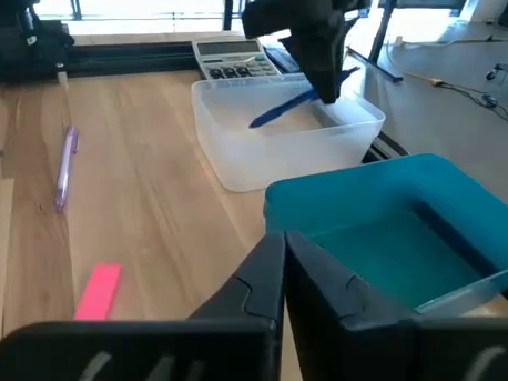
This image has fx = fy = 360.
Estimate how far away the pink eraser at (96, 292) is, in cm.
26.4
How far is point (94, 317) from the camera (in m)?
0.24
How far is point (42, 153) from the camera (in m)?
0.37
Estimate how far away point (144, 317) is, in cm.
24.7
